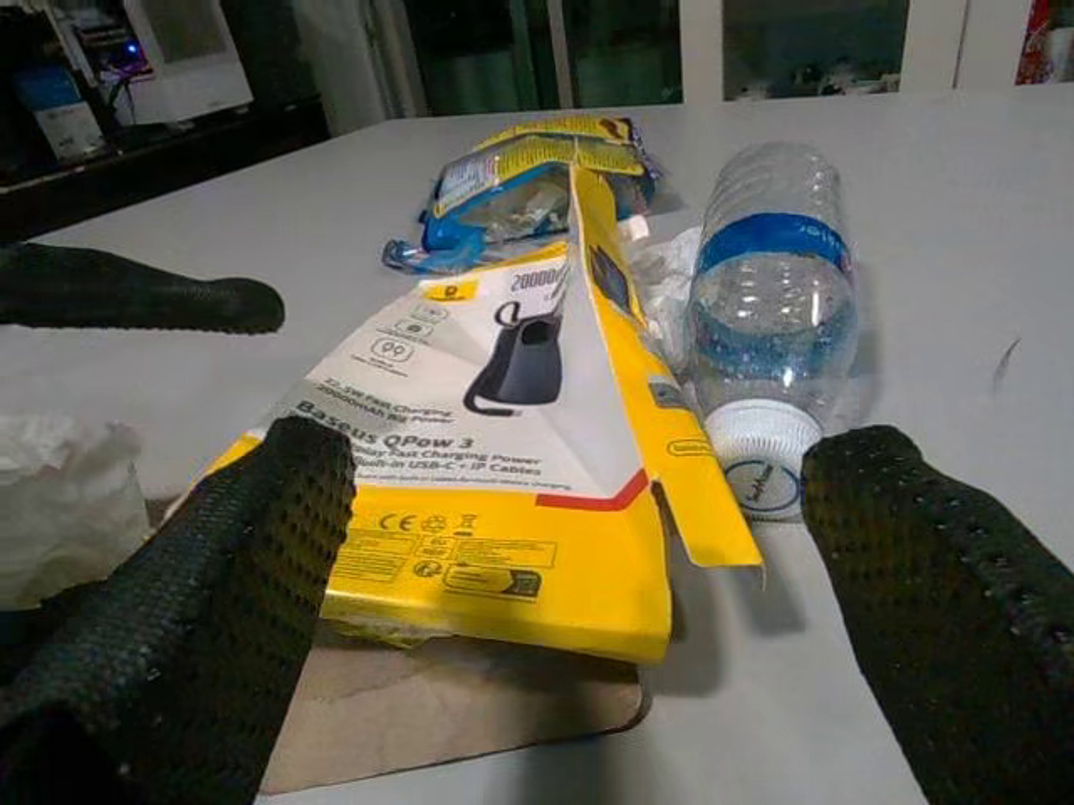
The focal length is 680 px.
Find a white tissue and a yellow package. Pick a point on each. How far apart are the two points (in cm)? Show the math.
White tissue: at (72, 507), depth ~ 15.8 cm
Yellow package: at (505, 403), depth ~ 20.2 cm
Difference in the image plane ~ 10.2 cm
Depth difference = 20.2 - 15.8 = 4.4 cm
Straight-line distance = sqrt(difference in the image plane**2 + depth difference**2) = sqrt(10.2**2 + 4.4**2) = 11.1 cm
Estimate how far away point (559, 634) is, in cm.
13.0
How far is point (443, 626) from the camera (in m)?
0.14
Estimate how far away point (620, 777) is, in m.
0.12
